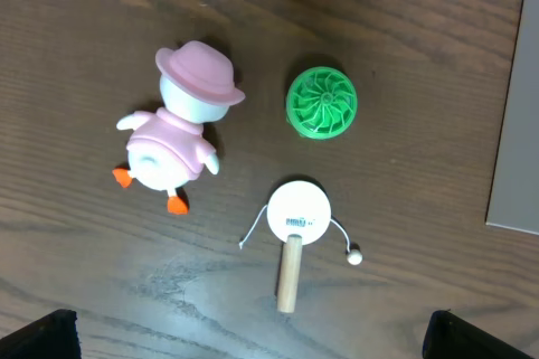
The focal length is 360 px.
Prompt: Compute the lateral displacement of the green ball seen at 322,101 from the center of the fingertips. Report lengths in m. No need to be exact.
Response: Right by 0.05 m.

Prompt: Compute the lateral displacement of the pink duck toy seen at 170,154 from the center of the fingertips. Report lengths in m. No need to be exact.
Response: Left by 0.05 m.

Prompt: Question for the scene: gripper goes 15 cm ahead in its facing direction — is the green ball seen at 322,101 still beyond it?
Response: Yep.

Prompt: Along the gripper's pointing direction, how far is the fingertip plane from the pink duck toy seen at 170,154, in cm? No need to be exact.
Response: 16 cm.

